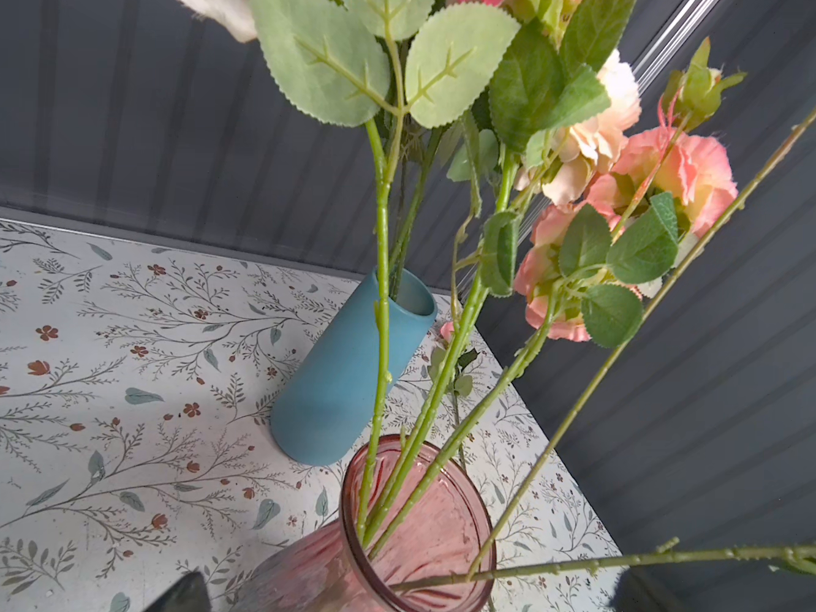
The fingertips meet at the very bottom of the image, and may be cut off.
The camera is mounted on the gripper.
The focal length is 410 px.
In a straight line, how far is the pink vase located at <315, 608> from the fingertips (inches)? Close to 7.5 in.
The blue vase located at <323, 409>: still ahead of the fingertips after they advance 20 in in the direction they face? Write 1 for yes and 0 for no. 0
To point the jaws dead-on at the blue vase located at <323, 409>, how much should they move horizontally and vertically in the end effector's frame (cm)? Move 8.6 cm to the left and 13.9 cm down.
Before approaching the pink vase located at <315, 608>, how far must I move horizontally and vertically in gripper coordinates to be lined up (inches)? The alignment correction needed for the pink vase located at <315, 608> in the tool frame is 2.3 in to the left and 6.0 in down.
